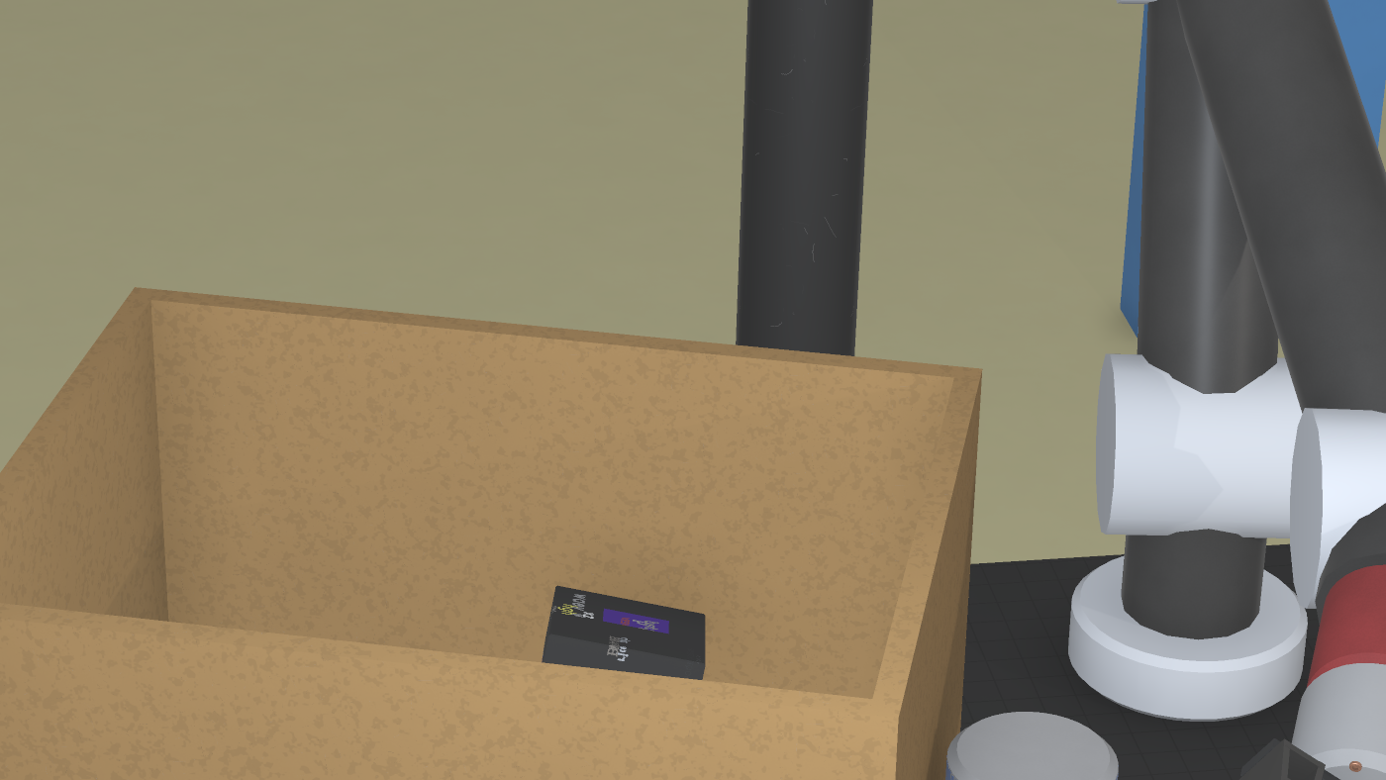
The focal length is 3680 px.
Input: From where the camera stands, is pixel [1380, 144] or pixel [62, 653] closer? Format: JSON
Output: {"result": "pixel [62, 653]"}
Input: What depth does the camera see pixel [108, 494] at? Report lengths in m. Format: JSON
Output: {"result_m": 1.68}
Input: please estimate depth for pixel [210, 446]
Report lengths in m. Format: JSON
Output: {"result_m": 1.75}
Input: How far is pixel [415, 498] from where the picture was taken? Report lengths in m. Format: JSON
Output: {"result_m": 1.74}
Input: Looking at this photo, what's the depth of pixel [385, 622]? Report lengths in m. Format: JSON
Output: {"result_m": 1.78}
Input: how far between pixel [1231, 711] and pixel [62, 653]
Report lengths in m. Format: JSON
Output: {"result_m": 0.63}
Input: the depth at pixel [1231, 711]? Report lengths in m. Format: JSON
Output: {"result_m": 1.81}
